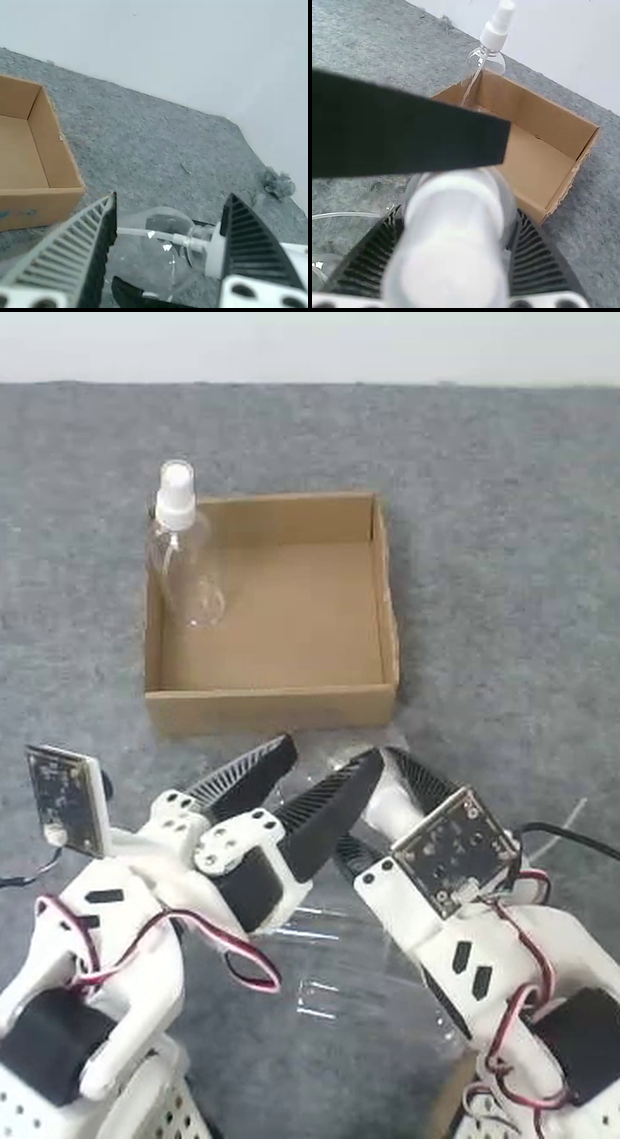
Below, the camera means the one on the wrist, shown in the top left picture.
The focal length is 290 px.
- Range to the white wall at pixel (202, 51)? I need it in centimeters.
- Roughly 67.5 centimeters
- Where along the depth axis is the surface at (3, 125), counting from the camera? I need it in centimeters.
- Roughly 37.6 centimeters
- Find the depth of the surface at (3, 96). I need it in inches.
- Roughly 14.4 inches
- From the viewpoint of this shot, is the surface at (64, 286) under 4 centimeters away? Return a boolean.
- False
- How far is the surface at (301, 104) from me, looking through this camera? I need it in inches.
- Roughly 29.0 inches
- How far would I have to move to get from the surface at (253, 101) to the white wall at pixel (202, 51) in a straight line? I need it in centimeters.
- Roughly 25.7 centimeters
